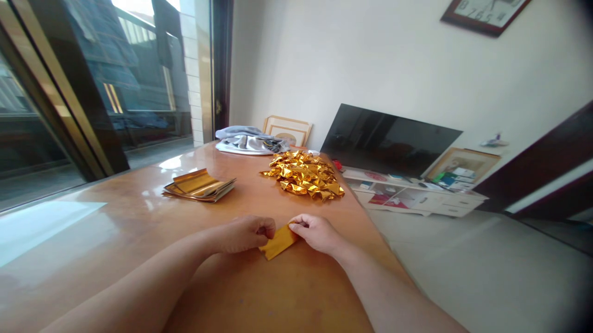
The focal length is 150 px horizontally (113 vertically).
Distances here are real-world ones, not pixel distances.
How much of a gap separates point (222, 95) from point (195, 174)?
1.122 m

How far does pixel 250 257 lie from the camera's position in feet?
0.934

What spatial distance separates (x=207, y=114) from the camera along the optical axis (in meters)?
1.233

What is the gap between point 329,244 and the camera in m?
0.275

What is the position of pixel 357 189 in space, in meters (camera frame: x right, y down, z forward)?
(0.634, 0.271, 1.581)

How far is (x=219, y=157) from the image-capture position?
4.400ft

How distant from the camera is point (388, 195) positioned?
1.961m

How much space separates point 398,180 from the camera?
1678 mm

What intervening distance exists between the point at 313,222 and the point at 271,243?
10.5 centimetres

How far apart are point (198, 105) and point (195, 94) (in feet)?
0.345

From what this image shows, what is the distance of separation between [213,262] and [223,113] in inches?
55.46

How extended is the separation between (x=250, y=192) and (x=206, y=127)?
47.09 inches

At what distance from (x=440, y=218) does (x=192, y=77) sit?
11.152 ft

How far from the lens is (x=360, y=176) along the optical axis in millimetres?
1514

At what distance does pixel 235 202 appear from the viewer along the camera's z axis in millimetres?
439

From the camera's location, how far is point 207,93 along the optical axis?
112.4 cm

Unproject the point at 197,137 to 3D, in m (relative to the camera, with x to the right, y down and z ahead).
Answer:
(-0.966, -0.425, 1.416)

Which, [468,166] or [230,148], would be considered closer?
[230,148]

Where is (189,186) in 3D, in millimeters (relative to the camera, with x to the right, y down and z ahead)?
(-313, 59, 425)
